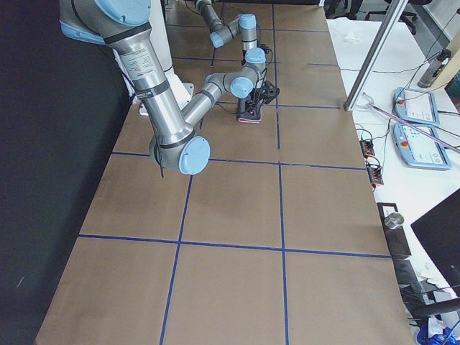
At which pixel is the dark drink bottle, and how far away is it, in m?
(443, 54), 1.557 m
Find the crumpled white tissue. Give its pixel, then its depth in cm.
(350, 38), 203.6 cm
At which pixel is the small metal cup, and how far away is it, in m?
(393, 221), 1.080 m
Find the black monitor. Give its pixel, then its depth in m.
(438, 228), 0.878 m
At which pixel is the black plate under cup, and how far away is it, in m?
(397, 240), 1.064 m
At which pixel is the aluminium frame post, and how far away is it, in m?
(397, 11), 1.012 m
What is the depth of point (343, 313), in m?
0.88
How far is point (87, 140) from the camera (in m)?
1.21
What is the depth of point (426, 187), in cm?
128.3
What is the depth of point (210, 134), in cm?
134.0
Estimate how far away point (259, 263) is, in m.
0.98
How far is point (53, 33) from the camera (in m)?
0.90
